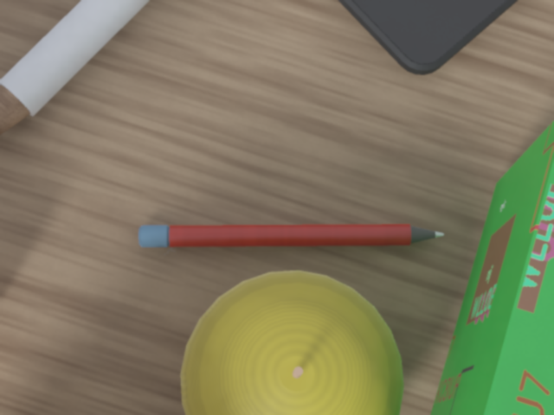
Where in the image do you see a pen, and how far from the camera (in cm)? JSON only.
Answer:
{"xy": [282, 235], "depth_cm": 39.5}

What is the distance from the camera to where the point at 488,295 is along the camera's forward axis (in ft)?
1.145

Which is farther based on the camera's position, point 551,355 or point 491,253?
point 491,253

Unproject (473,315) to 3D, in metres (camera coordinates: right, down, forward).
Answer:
(0.064, 0.035, 0.366)

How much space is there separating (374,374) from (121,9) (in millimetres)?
163

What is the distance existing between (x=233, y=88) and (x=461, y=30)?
8.6 centimetres

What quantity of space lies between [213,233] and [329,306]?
0.070 m

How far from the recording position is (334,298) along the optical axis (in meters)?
0.342

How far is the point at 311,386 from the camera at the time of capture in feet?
1.072

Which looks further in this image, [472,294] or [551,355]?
[472,294]

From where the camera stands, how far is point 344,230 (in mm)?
396

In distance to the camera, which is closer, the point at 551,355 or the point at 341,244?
the point at 551,355

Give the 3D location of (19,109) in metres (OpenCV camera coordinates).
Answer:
(-0.090, -0.034, 0.396)

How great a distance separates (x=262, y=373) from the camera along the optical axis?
32.8cm

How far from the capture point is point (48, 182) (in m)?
0.404

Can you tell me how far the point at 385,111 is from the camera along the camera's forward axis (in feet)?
1.357

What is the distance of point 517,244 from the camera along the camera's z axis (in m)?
0.328

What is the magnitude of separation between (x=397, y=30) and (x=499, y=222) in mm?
85
